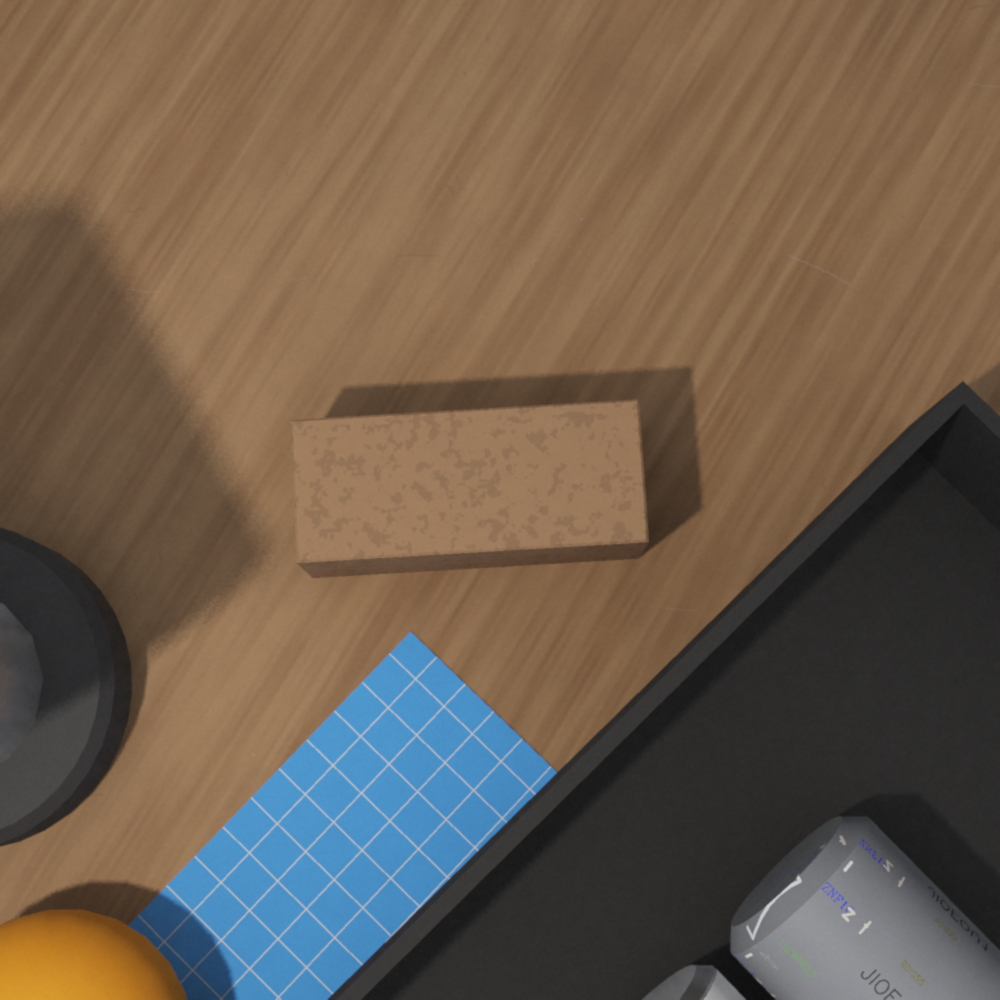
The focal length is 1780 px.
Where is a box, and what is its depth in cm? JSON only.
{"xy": [469, 489], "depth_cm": 56.8}
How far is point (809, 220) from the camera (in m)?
0.631
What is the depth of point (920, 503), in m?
0.612
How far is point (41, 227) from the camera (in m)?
0.631
